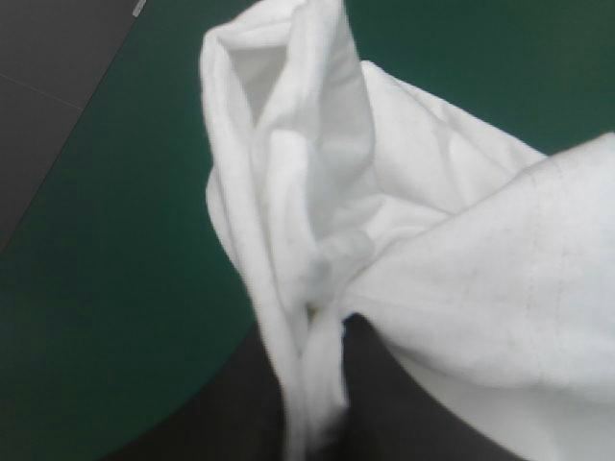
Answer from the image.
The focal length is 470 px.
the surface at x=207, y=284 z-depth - 32.8 cm
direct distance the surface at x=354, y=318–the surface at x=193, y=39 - 39.6 cm
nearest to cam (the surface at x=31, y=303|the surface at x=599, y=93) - The surface at x=599, y=93
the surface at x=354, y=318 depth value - 10.6 cm
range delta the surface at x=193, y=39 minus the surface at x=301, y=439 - 35.8 cm
